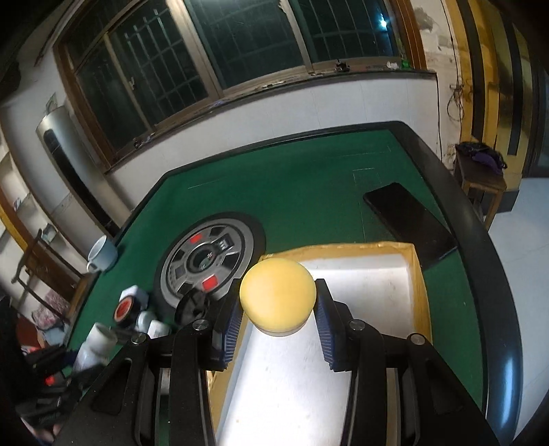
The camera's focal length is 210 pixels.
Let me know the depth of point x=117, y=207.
approx. 153.7 centimeters
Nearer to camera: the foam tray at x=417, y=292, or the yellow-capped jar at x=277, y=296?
the yellow-capped jar
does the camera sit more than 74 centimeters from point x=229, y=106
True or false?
true
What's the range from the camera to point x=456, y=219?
approx. 22.2 centimeters
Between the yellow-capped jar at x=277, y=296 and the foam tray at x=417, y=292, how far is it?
approx. 15.2 centimeters
